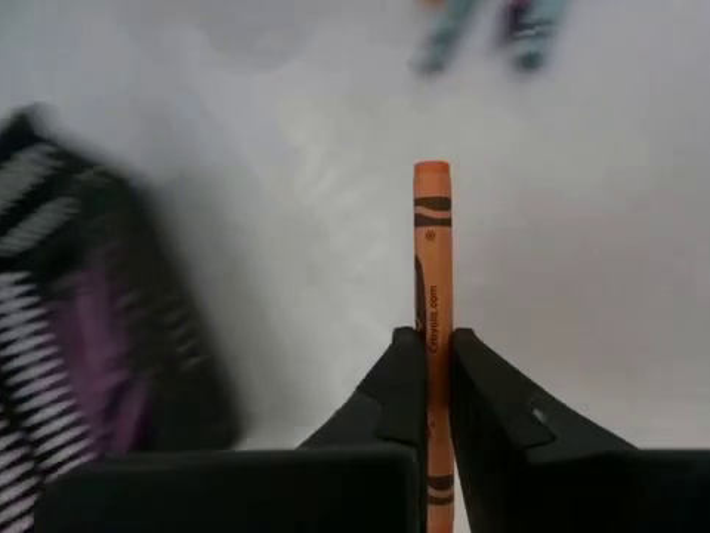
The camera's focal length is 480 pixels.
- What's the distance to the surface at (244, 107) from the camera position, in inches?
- Approximately 8.5 inches.
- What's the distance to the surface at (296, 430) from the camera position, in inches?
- Approximately 8.0 inches.
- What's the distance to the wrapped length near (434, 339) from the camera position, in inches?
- Approximately 3.7 inches.
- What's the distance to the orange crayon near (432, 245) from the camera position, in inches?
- Approximately 3.8 inches.
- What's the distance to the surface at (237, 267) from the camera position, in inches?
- Approximately 8.5 inches.
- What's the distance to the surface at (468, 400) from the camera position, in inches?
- Approximately 3.2 inches.
